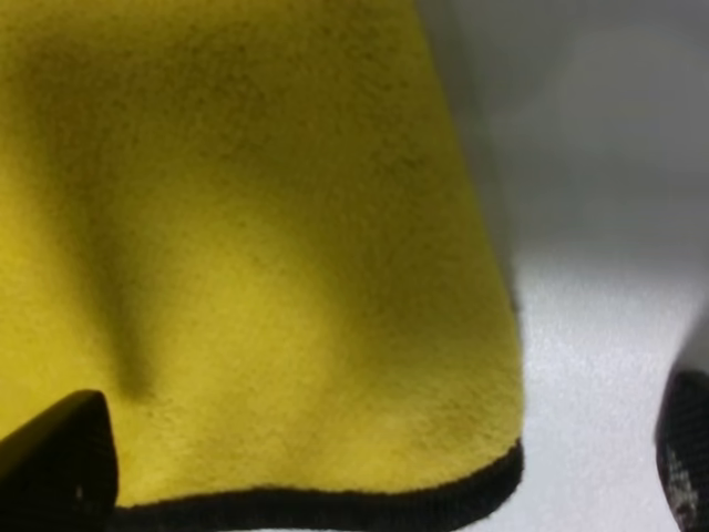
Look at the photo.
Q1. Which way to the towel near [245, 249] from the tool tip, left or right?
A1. Left, no doubt.

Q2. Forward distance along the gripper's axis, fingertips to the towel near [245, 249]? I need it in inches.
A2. Around 0.6 in forward.

